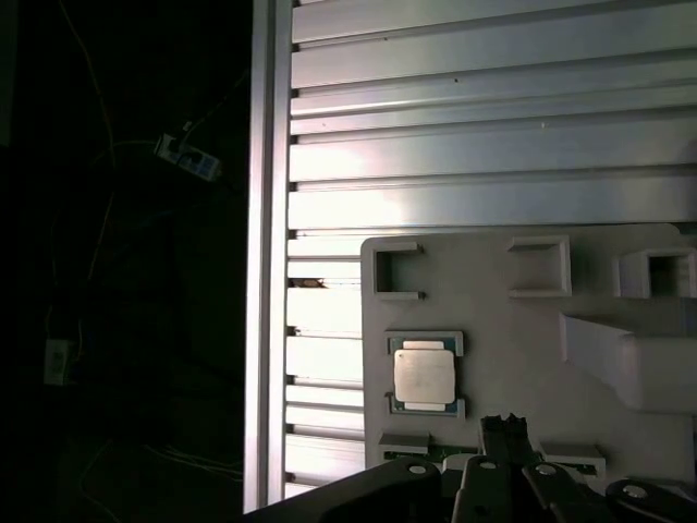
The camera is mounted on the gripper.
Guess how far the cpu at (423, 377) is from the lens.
Around 0.296 metres

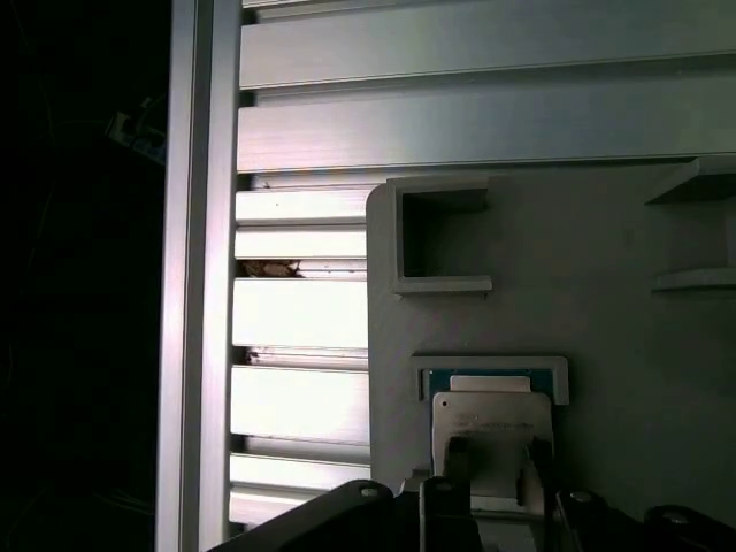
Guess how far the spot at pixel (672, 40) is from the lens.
Around 0.167 metres

